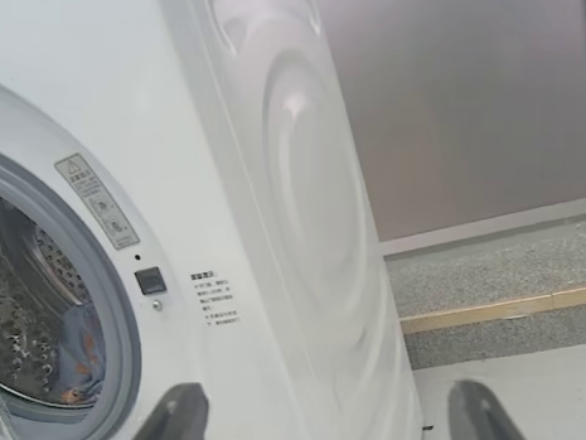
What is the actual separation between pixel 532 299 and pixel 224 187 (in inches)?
30.49

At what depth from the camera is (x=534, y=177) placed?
127.7 cm

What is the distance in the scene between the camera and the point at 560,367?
3.375ft

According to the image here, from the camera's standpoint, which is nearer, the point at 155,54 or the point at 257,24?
the point at 155,54

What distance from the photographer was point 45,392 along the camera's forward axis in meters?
0.73

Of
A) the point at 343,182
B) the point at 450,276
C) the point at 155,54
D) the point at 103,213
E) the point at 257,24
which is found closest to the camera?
the point at 155,54

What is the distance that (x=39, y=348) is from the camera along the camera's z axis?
0.74 meters

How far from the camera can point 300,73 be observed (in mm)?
667

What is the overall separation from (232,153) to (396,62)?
0.86 meters

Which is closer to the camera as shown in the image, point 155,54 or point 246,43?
point 155,54

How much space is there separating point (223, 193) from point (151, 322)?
147 mm

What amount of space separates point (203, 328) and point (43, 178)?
0.17 metres

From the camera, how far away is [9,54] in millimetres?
469

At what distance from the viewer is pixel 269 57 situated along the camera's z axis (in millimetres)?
591

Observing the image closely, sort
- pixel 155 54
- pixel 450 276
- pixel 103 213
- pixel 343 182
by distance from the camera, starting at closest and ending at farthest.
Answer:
1. pixel 155 54
2. pixel 103 213
3. pixel 343 182
4. pixel 450 276

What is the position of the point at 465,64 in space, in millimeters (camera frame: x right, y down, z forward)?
(334, -299, 1241)

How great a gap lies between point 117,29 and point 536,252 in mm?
958

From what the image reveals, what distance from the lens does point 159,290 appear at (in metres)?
0.52

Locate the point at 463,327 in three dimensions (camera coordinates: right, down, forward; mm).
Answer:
(306, 192, 1098)

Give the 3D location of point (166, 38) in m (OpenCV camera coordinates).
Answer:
(-0.084, -0.119, 0.437)

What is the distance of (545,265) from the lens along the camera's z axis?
1.14 metres

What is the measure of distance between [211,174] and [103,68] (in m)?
0.10
